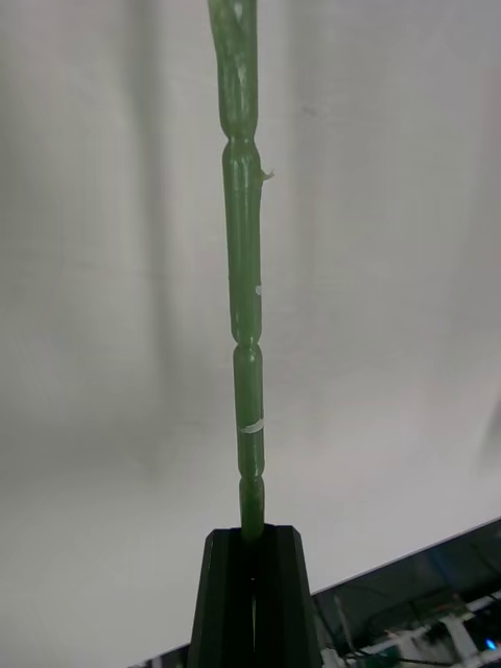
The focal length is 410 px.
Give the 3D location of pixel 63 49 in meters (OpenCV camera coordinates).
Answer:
(-0.029, -0.046, 0.065)

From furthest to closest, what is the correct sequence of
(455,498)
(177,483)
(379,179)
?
(455,498), (177,483), (379,179)

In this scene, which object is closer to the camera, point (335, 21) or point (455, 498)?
point (335, 21)

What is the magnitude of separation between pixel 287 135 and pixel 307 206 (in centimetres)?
1.7

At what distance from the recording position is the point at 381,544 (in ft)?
0.94

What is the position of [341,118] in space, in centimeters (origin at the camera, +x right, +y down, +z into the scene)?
(2.0, -4.5, 8.5)

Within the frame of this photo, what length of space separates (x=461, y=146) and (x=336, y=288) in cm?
4.5

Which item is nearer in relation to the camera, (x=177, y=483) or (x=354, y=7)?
(x=354, y=7)

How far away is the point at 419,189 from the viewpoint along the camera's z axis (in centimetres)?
10.2

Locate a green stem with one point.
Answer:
(246, 313)

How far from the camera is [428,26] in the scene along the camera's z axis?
0.08 m

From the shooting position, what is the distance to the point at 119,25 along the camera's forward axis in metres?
0.07

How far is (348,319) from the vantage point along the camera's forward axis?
0.412 ft

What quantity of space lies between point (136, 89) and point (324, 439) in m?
0.14

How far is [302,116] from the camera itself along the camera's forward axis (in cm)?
8.2

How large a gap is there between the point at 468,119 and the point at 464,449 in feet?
0.59

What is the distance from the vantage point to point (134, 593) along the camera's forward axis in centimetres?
21.8

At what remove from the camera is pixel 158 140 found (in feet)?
0.26
